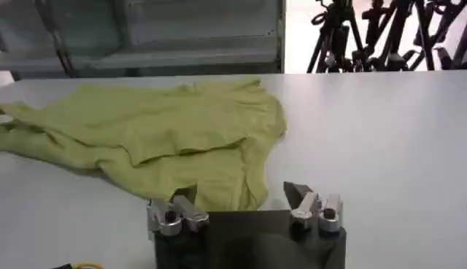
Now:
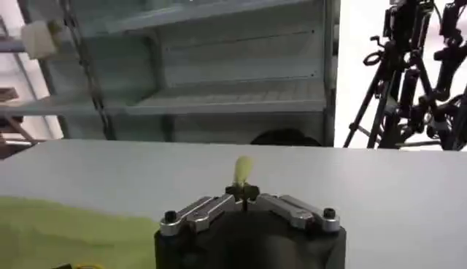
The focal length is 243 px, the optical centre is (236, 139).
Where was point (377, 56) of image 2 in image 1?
[323, 16]
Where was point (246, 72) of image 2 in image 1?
[208, 30]
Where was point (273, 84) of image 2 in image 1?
[233, 41]
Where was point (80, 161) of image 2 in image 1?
[59, 91]
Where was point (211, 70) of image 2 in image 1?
[175, 28]
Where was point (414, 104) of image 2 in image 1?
[347, 56]
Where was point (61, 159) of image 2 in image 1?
[40, 92]
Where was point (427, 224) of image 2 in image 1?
[312, 104]
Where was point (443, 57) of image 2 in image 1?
[369, 16]
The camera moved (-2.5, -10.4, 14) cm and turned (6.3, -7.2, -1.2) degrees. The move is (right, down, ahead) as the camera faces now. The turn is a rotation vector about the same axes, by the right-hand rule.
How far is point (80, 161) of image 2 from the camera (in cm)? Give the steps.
Same point in image 1: (59, 91)
Lens distortion: small
Without the rotation = (59, 91) rotated by (-6.3, 7.2, 1.2) degrees = (105, 118)
Parallax in y = 118 - 161 = -43 px
Pixels from centre = 118 - 139 = -21 px
Depth = (focal length * move down - pixels from centre * move ahead) / parallax = (243 * (-10.4) - (-21) * 14) / (-43) = (-2527.2 - (-294)) / (-43) = -2233.2 / (-43) = 51.9 cm
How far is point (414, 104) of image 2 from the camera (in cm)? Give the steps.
Same point in image 1: (347, 56)
Lens distortion: small
Without the rotation = (347, 56) rotated by (-6.3, 7.2, 1.2) degrees = (384, 83)
Parallax in x = 384 - 414 = -30 px
Pixels from centre = 384 - 236 = 148 px
Depth = (focal length * move right - pixels from centre * move ahead) / parallax = (243 * (-2.5) - 148 * 14) / (-30) = (-607.5 - 2072) / (-30) = -2679.5 / (-30) = 89.3 cm
